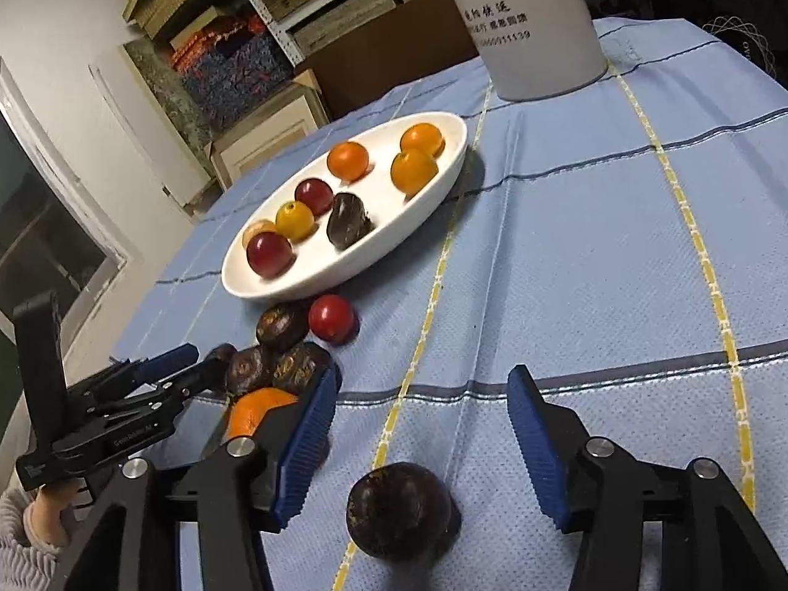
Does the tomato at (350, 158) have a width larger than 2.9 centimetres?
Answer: Yep.
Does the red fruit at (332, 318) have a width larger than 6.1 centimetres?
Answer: Nope.
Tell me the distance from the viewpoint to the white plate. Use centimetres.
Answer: 22.6 centimetres.
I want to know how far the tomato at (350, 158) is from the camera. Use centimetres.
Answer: 37.3 centimetres.
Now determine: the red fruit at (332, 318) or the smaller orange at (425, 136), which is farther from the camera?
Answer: The smaller orange.
